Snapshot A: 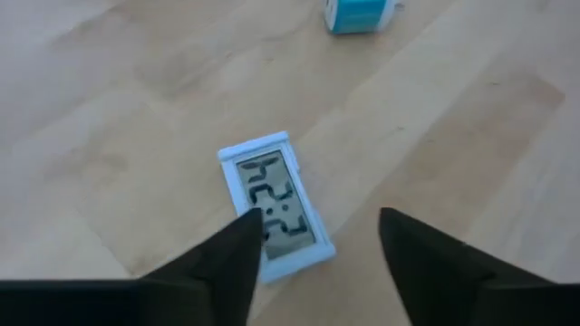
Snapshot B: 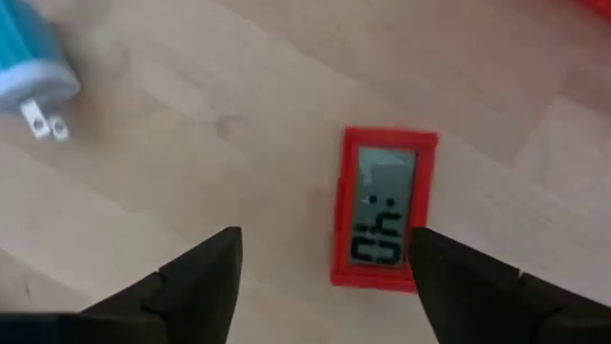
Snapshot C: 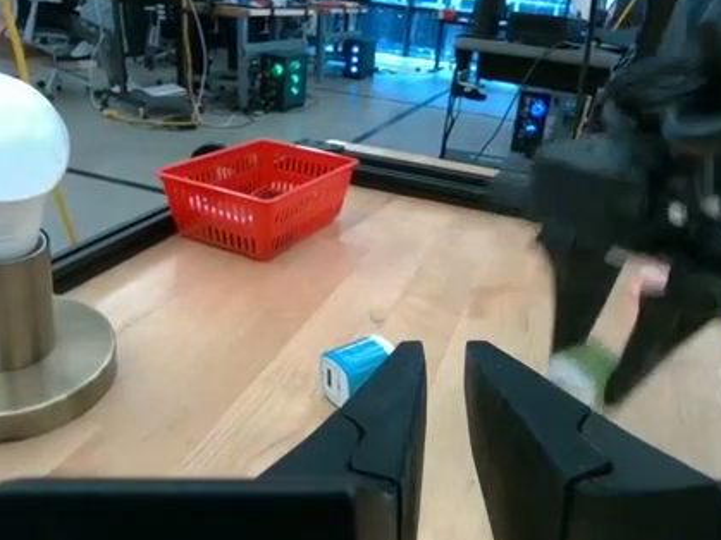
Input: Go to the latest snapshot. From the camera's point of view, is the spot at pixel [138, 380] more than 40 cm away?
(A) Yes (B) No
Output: B
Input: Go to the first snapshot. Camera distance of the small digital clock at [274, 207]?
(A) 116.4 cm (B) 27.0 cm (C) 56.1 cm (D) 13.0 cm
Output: D
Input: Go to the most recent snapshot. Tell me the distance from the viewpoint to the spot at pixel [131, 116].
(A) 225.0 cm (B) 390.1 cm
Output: B
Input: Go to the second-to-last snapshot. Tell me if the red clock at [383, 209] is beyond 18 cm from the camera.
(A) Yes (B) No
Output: B
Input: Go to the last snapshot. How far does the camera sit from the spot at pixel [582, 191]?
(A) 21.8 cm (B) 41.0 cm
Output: A
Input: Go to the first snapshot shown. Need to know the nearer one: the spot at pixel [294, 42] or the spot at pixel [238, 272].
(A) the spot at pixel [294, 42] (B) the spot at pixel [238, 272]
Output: B
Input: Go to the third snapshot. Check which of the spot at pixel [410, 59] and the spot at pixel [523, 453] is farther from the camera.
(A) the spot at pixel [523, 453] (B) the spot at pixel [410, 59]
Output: B
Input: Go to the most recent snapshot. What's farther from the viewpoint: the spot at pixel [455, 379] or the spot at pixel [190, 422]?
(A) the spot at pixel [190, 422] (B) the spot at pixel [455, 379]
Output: B
